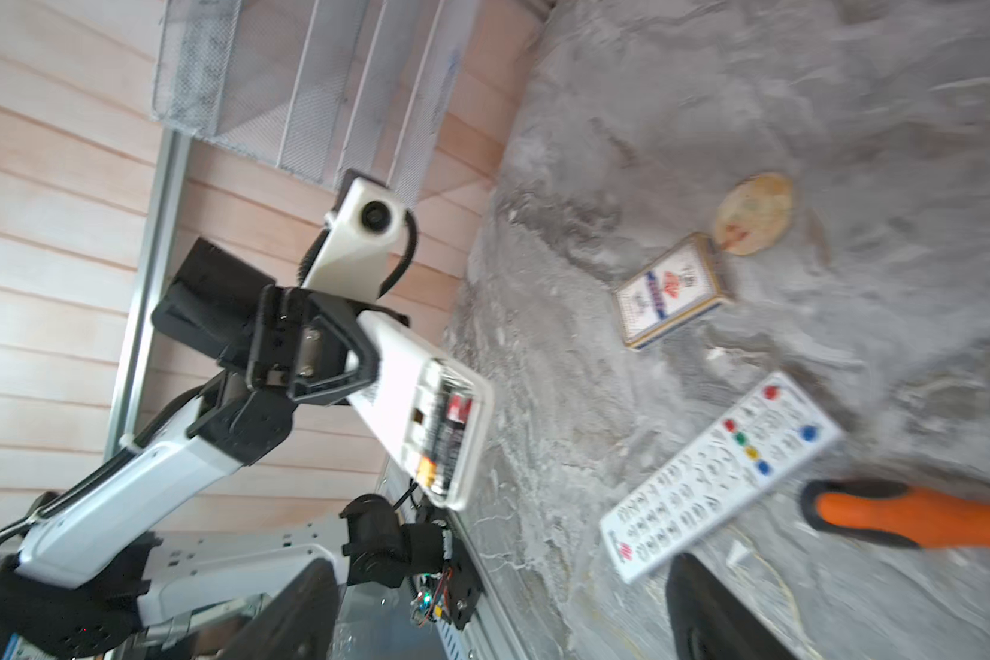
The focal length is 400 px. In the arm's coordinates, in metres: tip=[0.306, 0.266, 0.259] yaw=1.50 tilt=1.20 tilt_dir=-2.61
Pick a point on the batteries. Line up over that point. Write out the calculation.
Batteries: at (447, 426)
Spot straight below the gripper: (855, 551)
Gap right in the picture ~ -0.055 m
Gap up in the picture ~ 0.047 m
Picture right, in the arm's axes = (cos(yaw), sin(yaw)) = (cos(1.50), sin(1.50)) = (0.071, 0.997)
Picture up, in the arm's axes = (-sin(yaw), cos(yaw)) = (-0.997, 0.071)
Move = gap right * picture right + gap up * picture up = -0.055 * (0.071, 0.997) + 0.047 * (-0.997, 0.071) = (-0.051, -0.051) m
Goal = tip + move = (0.306, 0.266) + (-0.051, -0.051) = (0.255, 0.215) m
Length of the move = sqrt((-0.051)**2 + (-0.051)**2) = 0.072 m
Lined up to begin with (within 0.02 m)? 0.072 >= 0.02, so no
